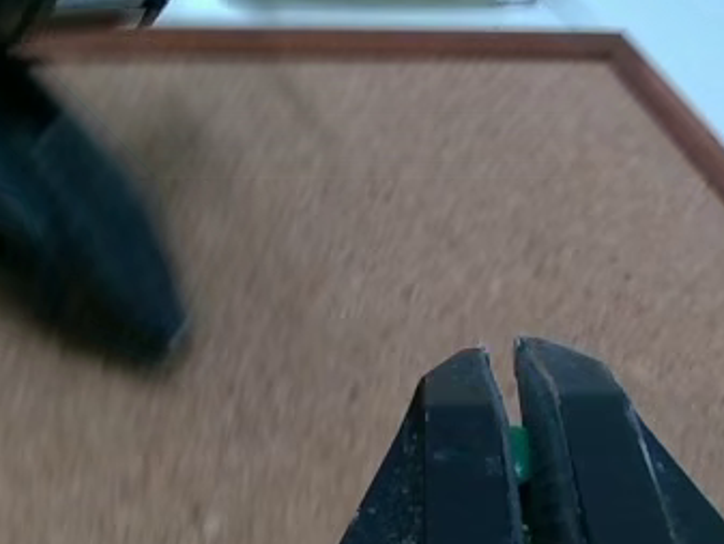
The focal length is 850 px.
Would the point at (x=679, y=248) be more than 20 centimetres from the camera in this shot? (yes/no) Answer: yes
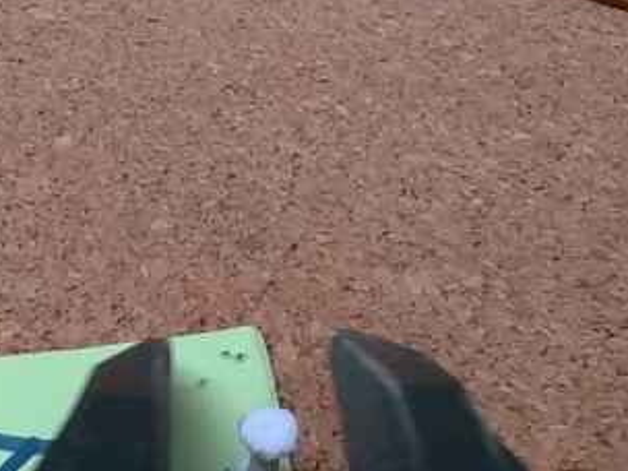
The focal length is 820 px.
Would the point at (x=54, y=259) be more than 5.1 centimetres from the camera in this shot? (yes/no) Answer: yes
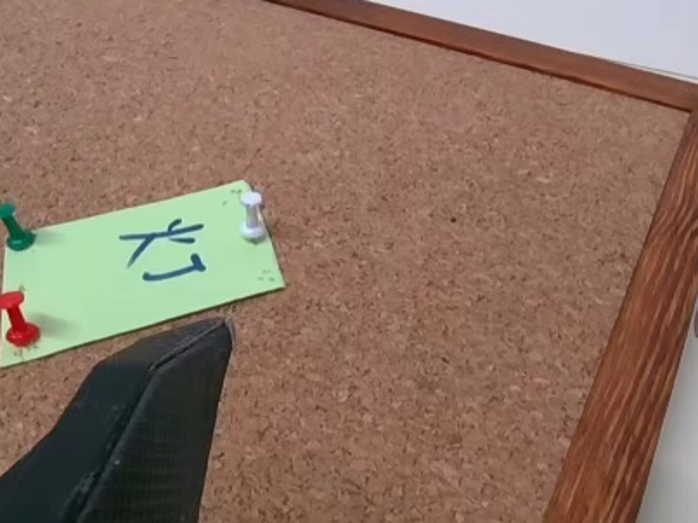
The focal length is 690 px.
Would the white pushpin @ (x=252, y=212) be more than 40 centimetres from the camera in this shot? (yes/no) Answer: no
